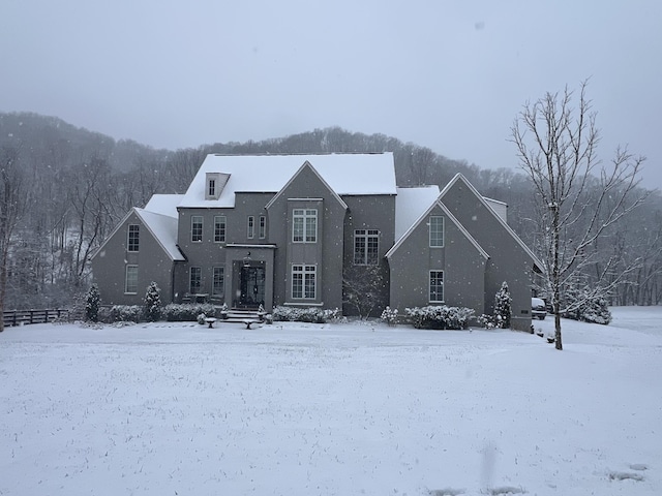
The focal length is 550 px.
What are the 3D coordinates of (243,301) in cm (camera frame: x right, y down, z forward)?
(-512, 312, 3195)

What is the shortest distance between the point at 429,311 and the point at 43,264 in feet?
120

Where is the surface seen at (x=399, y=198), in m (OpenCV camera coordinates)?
(4.24, -3.03, 33.62)

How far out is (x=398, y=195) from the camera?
33906 mm

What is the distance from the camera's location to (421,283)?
28.5 m

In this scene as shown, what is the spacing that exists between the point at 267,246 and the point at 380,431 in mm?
21950

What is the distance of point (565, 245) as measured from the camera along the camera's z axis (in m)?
17.8

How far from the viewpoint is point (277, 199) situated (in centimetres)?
3092

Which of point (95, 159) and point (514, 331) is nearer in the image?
point (514, 331)

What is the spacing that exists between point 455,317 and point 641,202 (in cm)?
1153

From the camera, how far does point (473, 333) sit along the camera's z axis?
83.9 ft

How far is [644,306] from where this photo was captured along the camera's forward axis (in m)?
67.6

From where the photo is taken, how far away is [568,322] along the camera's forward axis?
113 feet

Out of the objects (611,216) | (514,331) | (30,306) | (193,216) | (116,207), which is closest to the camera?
(611,216)

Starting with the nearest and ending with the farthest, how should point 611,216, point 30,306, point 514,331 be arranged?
point 611,216 < point 514,331 < point 30,306

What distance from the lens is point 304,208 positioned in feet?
99.6

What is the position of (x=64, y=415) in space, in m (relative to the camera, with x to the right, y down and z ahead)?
(-4.74, 2.99, 9.70)

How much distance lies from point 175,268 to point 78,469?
82.6 feet

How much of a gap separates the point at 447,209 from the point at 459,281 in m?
3.99

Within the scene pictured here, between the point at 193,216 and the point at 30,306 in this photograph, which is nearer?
the point at 193,216

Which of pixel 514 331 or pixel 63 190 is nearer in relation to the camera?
pixel 514 331

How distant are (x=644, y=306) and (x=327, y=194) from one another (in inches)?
2159

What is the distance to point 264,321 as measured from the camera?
28.0m
